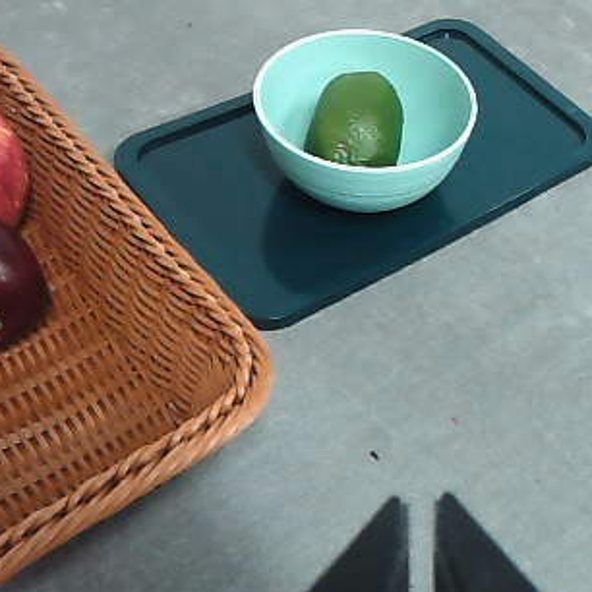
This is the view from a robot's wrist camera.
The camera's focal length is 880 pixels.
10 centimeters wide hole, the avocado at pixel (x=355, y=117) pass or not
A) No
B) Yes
B)
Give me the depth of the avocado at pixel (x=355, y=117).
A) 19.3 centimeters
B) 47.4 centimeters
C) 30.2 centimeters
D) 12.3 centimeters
B)
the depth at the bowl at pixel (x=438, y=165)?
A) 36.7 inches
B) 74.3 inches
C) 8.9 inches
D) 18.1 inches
D)
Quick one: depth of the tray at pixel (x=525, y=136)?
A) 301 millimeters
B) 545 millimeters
B)
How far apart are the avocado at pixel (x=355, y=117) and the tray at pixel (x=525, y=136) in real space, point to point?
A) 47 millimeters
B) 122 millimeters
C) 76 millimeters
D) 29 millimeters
B)
